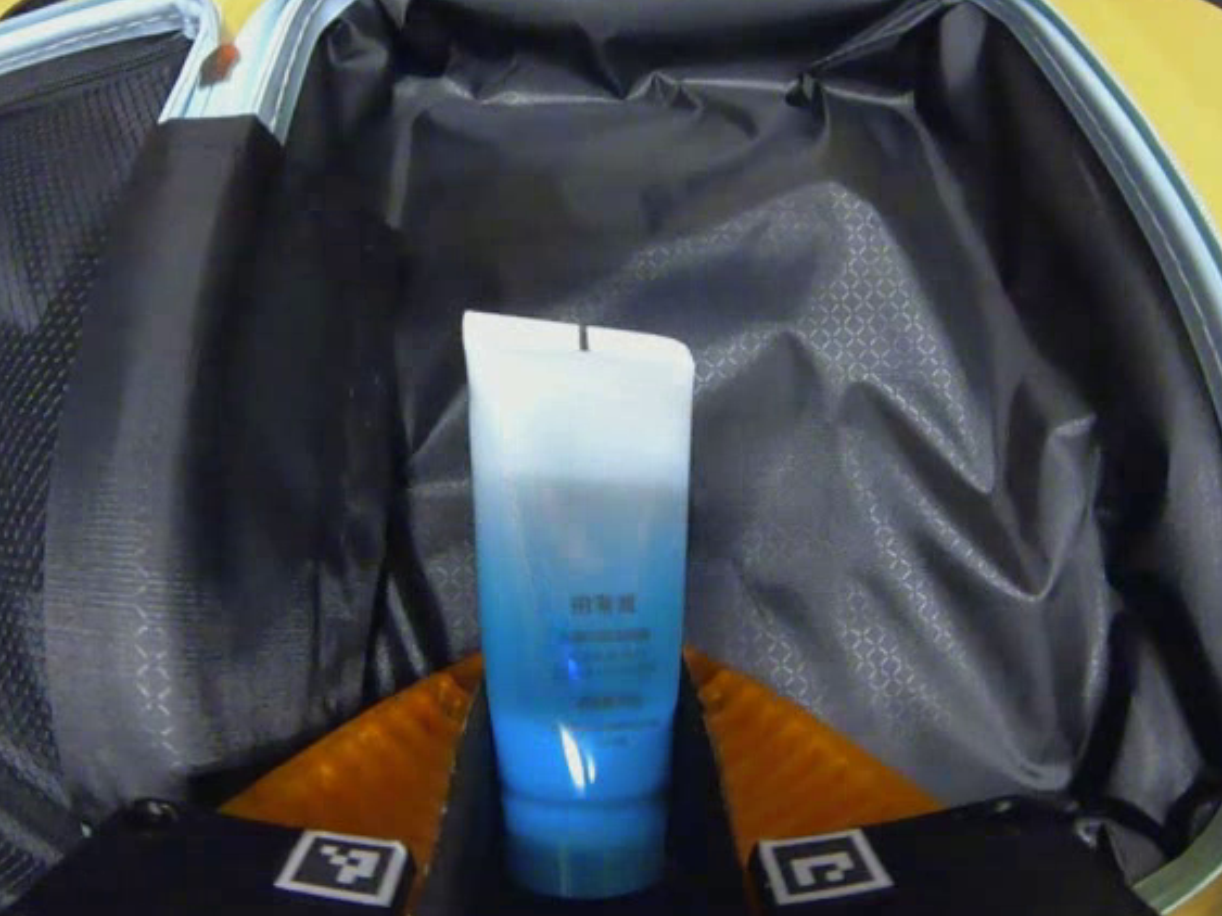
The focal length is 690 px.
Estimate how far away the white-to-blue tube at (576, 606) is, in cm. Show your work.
Real size ≈ 3.2 cm
Opposite edges: (480, 606), (684, 606)
Size in the image = 684 − 480 = 204 px
Depth = focal length × real size / size in the image = 690 × 3.2 / 204 = 10.8 cm
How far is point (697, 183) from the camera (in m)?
0.189
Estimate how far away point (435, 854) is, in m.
0.066
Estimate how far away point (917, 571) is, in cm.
15.6
